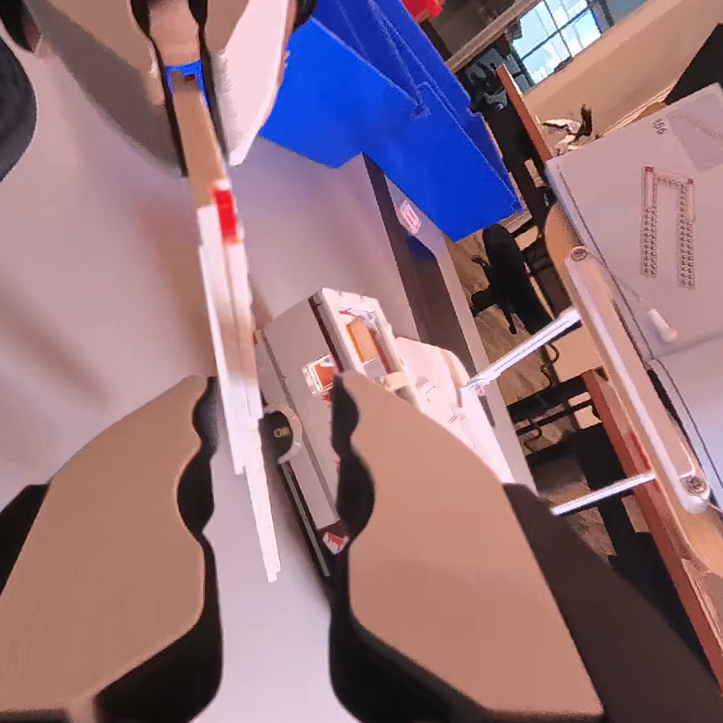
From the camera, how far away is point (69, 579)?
0.070 metres

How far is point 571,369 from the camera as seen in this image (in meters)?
4.133

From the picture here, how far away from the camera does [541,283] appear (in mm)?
3003

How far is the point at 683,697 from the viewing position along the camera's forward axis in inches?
2.61

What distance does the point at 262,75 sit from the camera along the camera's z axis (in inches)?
5.53

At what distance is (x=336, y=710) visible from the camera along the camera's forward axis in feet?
0.868

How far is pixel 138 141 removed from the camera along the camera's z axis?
134 millimetres

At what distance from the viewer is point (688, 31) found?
5.112m

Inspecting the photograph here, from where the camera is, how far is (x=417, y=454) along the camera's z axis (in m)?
0.102
